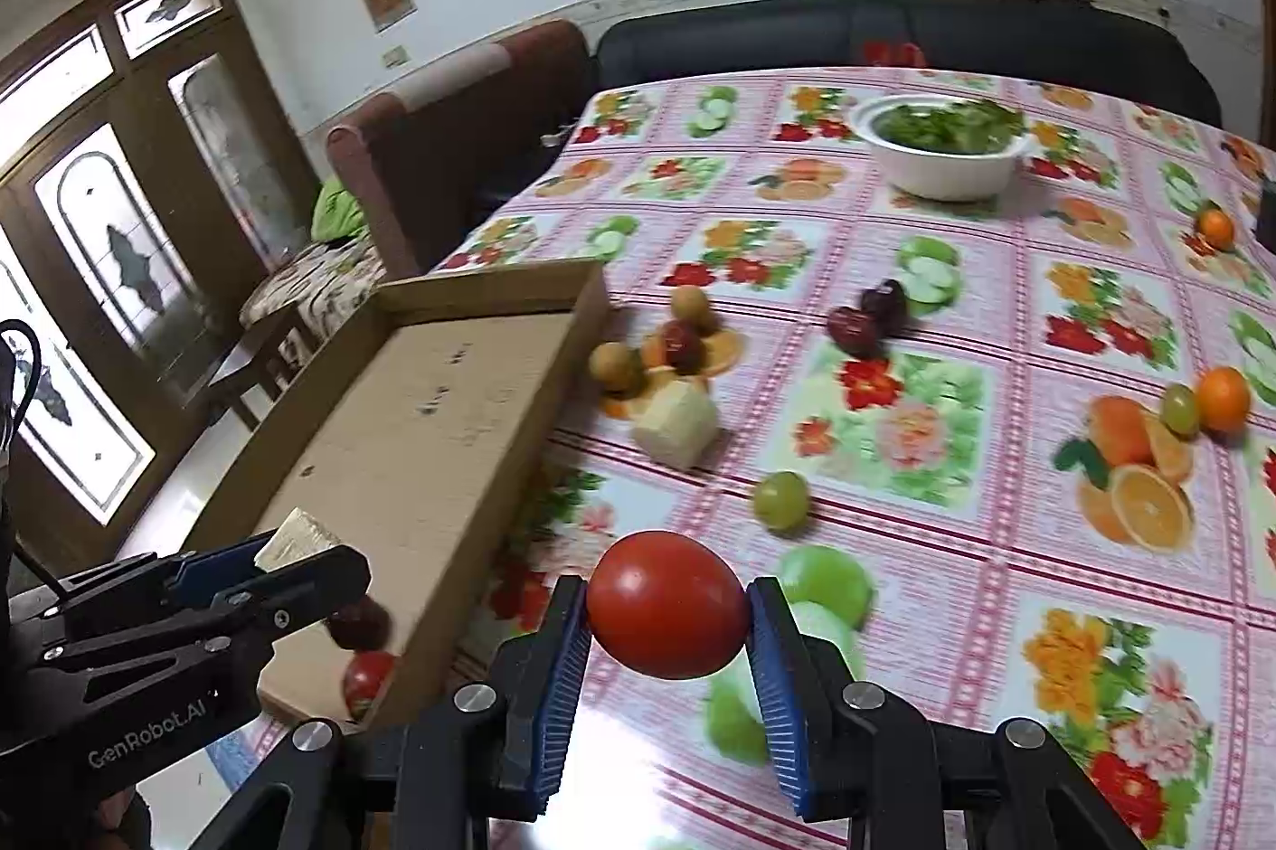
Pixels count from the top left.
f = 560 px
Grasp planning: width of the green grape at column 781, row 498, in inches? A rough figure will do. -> 1 in.
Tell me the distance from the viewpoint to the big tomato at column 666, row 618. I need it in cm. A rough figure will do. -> 11 cm.
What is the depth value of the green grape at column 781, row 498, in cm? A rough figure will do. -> 21 cm.
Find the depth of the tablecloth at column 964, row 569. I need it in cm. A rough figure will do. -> 19 cm.
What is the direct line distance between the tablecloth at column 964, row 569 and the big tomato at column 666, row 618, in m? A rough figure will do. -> 0.14 m.
